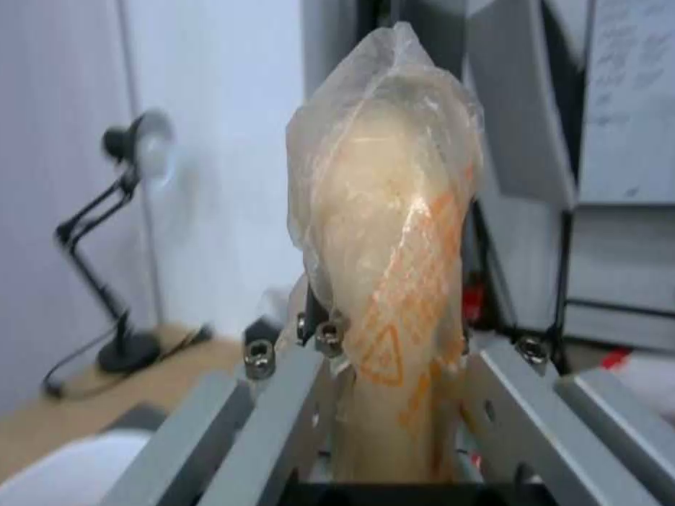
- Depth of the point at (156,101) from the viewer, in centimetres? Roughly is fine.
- Roughly 94 centimetres
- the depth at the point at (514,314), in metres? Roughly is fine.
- Roughly 2.78 metres
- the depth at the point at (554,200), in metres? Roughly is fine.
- Roughly 1.52 metres
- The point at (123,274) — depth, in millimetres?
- Roughly 1041 millimetres
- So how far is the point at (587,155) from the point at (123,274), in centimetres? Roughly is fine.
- Roughly 261 centimetres
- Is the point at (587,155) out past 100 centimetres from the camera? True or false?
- True
